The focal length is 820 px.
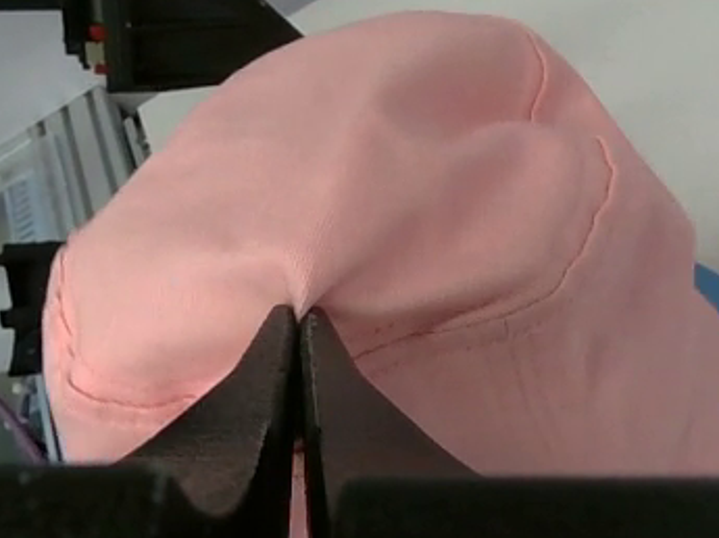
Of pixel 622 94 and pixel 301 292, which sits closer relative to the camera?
pixel 301 292

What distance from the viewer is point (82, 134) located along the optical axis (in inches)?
30.23

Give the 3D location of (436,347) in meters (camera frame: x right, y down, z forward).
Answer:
(0.015, 0.016, 0.167)

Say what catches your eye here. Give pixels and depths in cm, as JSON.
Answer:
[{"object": "pink hat", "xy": [447, 199], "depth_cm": 17.4}]

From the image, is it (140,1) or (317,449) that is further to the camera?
(140,1)

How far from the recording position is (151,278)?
0.17 m

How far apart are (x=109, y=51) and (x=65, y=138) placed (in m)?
0.52

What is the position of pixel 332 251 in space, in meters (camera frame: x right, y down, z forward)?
(-0.005, -0.003, 0.153)

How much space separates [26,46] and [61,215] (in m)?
0.16

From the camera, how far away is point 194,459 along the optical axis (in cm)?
8.0

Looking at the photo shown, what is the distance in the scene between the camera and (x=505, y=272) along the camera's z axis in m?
0.17

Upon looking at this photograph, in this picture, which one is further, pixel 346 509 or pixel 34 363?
pixel 34 363

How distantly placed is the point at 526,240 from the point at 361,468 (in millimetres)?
107

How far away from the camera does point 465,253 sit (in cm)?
17.1

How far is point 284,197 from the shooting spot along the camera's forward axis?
0.540ft

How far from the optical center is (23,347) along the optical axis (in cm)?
51.0

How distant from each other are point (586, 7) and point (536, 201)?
0.52m

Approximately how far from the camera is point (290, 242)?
15.4cm
